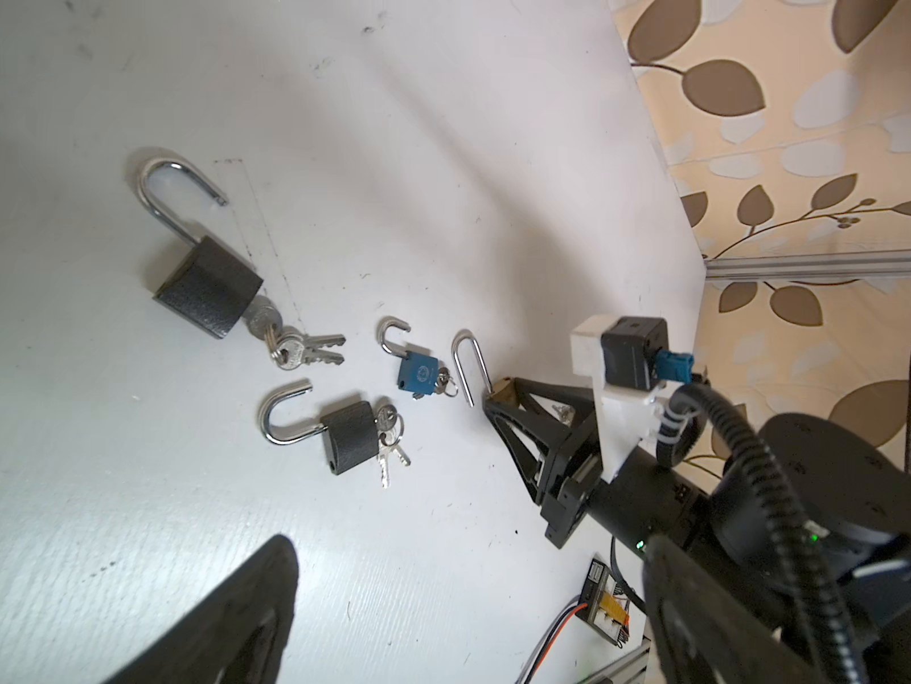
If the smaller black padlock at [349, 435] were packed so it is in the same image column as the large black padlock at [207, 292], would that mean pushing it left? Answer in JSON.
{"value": "yes"}
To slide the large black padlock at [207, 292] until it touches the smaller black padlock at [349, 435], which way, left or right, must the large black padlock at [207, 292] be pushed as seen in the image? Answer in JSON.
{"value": "right"}
